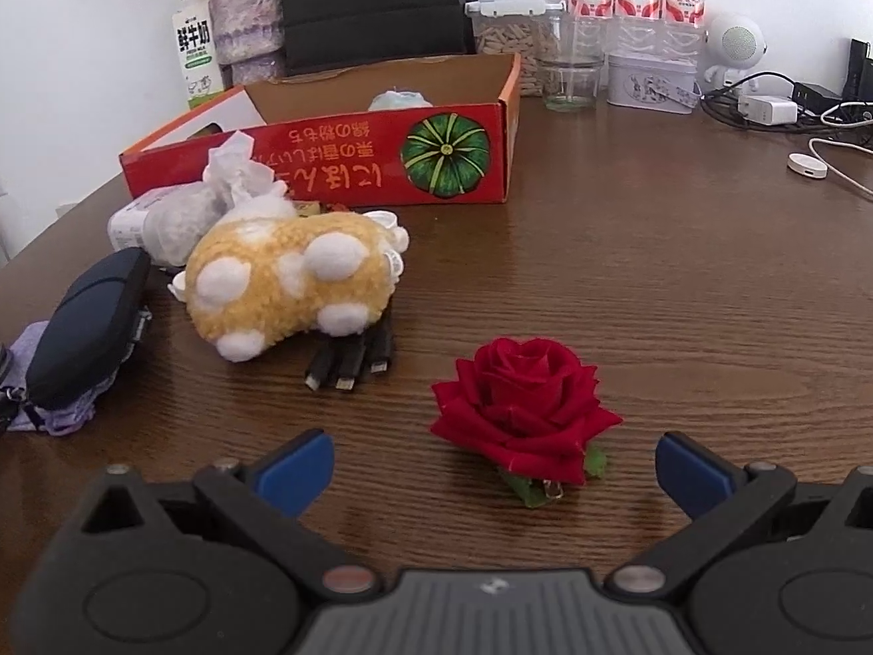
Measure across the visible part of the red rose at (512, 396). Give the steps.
Physical size ≈ 5.1 cm
Edge pixels: (456, 368), (592, 437)
Size in pixels = √((592 - 456)² + (437 - 368)²) = 153 px
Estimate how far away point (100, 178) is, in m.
0.886
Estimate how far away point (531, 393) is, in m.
0.150
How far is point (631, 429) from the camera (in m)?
0.180
